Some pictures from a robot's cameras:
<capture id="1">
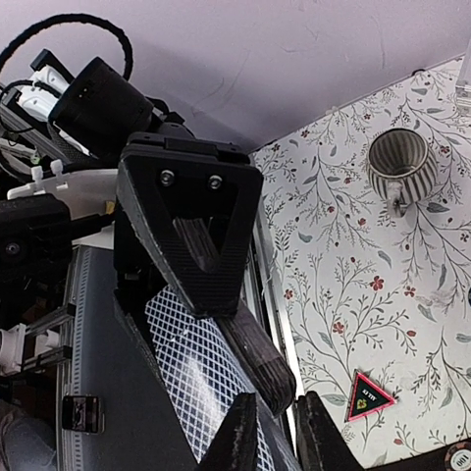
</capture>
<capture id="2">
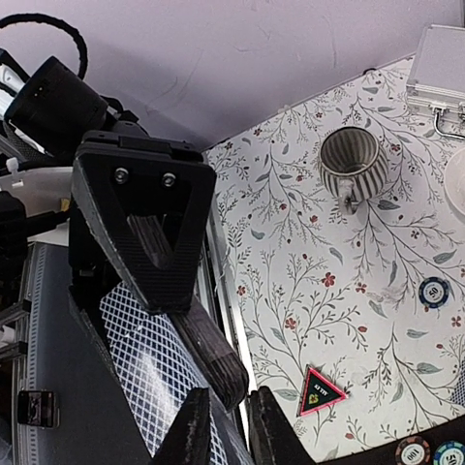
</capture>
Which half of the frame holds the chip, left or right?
right
